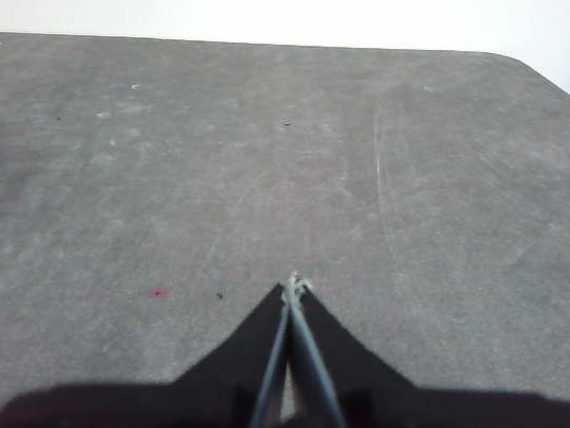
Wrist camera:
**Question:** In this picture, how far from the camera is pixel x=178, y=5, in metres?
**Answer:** 0.689

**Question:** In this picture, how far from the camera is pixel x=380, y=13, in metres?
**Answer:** 0.706

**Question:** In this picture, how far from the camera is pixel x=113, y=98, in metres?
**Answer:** 0.528

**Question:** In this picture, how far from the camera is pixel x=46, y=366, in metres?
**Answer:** 0.247

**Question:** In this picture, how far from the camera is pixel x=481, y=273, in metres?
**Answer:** 0.324

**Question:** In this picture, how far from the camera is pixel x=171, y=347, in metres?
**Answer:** 0.261

